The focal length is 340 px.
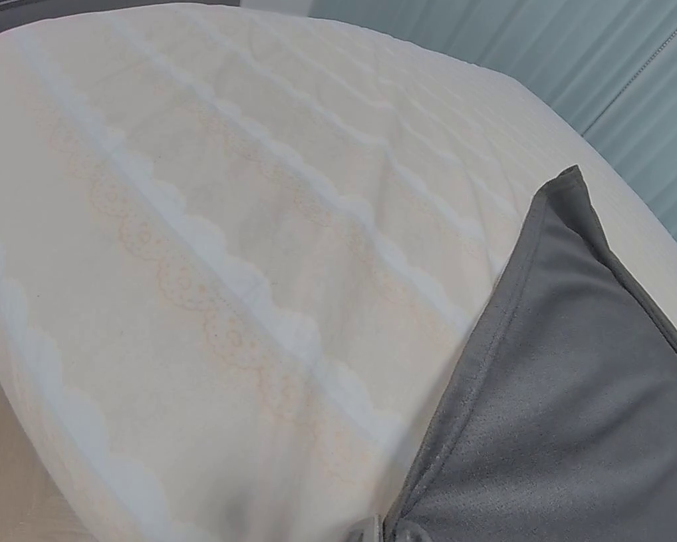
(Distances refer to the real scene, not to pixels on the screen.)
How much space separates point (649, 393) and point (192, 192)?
0.319m

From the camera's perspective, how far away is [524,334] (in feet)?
0.556

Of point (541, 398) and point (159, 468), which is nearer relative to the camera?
point (159, 468)

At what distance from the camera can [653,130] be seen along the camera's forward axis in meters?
1.033

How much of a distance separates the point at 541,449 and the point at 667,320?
0.299 m

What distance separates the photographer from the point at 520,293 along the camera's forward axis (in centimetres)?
19.2

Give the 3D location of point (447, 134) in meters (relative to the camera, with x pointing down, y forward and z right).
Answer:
(-0.141, 0.336, 0.105)

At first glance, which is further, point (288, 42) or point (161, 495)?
point (288, 42)

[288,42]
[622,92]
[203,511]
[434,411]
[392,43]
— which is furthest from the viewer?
[622,92]

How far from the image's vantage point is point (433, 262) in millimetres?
190

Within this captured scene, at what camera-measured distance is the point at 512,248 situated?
0.235 metres

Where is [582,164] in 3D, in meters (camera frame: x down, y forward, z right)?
(-0.258, 0.640, 0.512)

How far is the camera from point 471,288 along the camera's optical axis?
0.188 metres

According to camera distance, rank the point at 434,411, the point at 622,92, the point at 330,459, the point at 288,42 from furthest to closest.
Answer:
the point at 622,92
the point at 288,42
the point at 434,411
the point at 330,459

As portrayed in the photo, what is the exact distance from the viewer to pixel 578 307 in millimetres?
210

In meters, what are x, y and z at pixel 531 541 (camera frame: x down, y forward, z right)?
(0.104, 0.094, 0.075)

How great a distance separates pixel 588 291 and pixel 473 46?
1.680m

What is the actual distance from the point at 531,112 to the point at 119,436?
3.113 feet

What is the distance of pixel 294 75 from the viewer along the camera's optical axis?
29.3cm

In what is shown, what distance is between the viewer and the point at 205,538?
7.9 cm

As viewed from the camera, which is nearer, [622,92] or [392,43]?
[392,43]

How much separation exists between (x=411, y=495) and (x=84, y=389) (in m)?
0.115

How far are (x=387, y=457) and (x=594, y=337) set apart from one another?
18.2 centimetres
